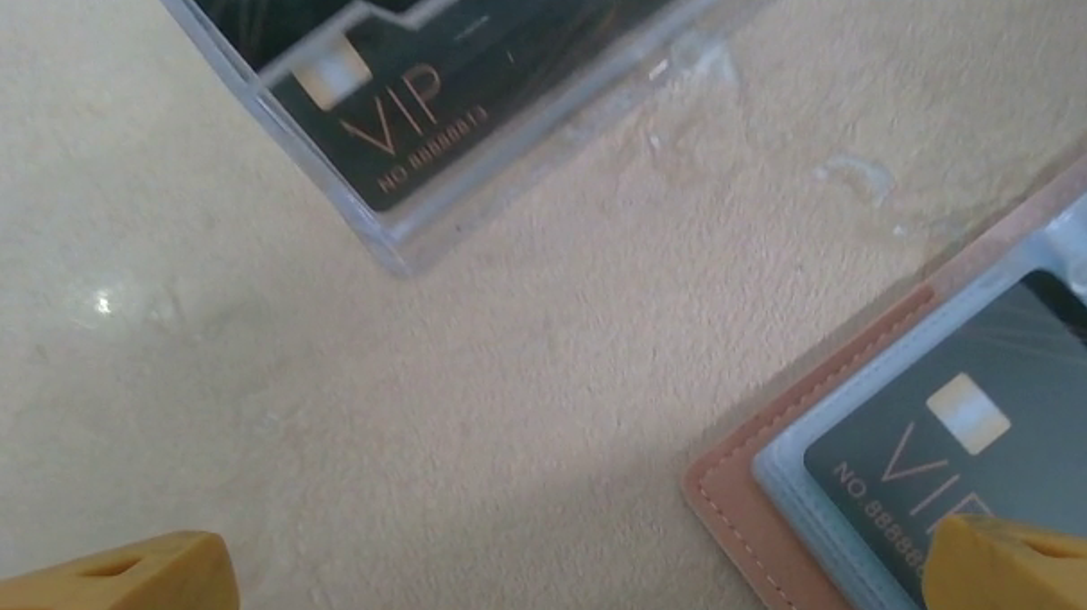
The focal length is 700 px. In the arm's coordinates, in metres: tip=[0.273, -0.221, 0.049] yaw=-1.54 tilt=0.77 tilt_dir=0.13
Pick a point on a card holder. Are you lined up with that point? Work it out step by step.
Card holder: pixel (772, 564)
Spot straight below the gripper: (589, 546)
Error right in the picture ≈ 0.032 m
Error up in the picture ≈ -0.003 m
Picture right, in the arm's axes = (cos(yaw), sin(yaw)) = (cos(-1.54), sin(-1.54)) = (0.031, -1.000)
Picture up, in the arm's axes = (-sin(yaw), cos(yaw)) = (1.000, 0.031)
Move = error right * picture right + error up * picture up = 0.032 * (0.031, -1.000) + (-0.003) * (1.000, 0.031) = (-0.002, -0.032) m
Target = tip + move = (0.273, -0.221) + (-0.002, -0.032) = (0.271, -0.253) m
Length of the move = sqrt((-0.002)^2 + (-0.032)^2) = 0.032 m
Lined up (within 0.02 m)? 0.032 >= 0.02, so no
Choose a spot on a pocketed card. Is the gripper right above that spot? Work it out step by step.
Pocketed card: pixel (1007, 411)
Spot straight below the gripper: (589, 546)
Error right in the picture ≈ 0.070 m
Error up in the picture ≈ 0.021 m
Picture right, in the arm's axes = (cos(yaw), sin(yaw)) = (cos(-1.54), sin(-1.54)) = (0.031, -1.000)
Picture up, in the arm's axes = (-sin(yaw), cos(yaw)) = (1.000, 0.031)
Move = error right * picture right + error up * picture up = 0.070 * (0.031, -1.000) + 0.021 * (1.000, 0.031) = (0.023, -0.069) m
Target = tip + move = (0.273, -0.221) + (0.023, -0.069) = (0.296, -0.290) m
Length of the move = sqrt(0.023^2 + (-0.069)^2) = 0.073 m
Lined up (within 0.02 m)? 0.073 >= 0.02, so no
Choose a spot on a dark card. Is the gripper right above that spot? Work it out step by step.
Dark card: pixel (406, 124)
Spot straight below the gripper: (589, 546)
Error right in the picture ≈ -0.032 m
Error up in the picture ≈ 0.073 m
Picture right, in the arm's axes = (cos(yaw), sin(yaw)) = (cos(-1.54), sin(-1.54)) = (0.031, -1.000)
Picture up, in the arm's axes = (-sin(yaw), cos(yaw)) = (1.000, 0.031)
Move = error right * picture right + error up * picture up = -0.032 * (0.031, -1.000) + 0.073 * (1.000, 0.031) = (0.072, 0.034) m
Target = tip + move = (0.273, -0.221) + (0.072, 0.034) = (0.345, -0.187) m
Length of the move = sqrt(0.072^2 + 0.034^2) = 0.080 m
Lined up (within 0.02 m)? 0.080 >= 0.02, so no
